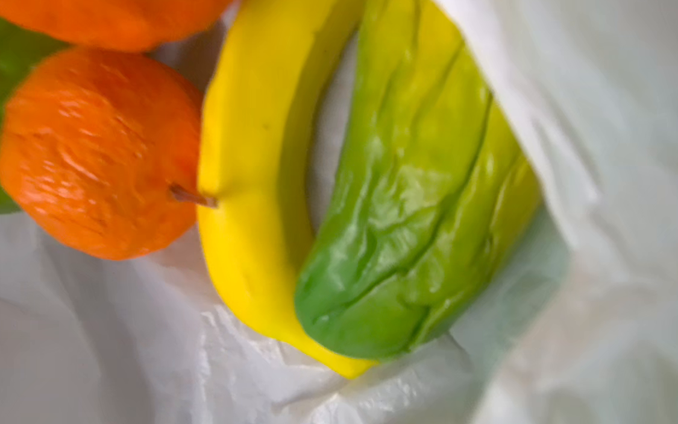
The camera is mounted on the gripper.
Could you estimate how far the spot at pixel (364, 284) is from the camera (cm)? 9 centimeters
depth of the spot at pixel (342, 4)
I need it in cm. 11 centimeters
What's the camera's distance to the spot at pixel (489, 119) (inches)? 3 inches
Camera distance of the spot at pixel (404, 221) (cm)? 8 centimeters
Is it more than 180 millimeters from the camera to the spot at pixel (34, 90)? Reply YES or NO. NO
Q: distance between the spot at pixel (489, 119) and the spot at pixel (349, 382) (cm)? 9 centimeters
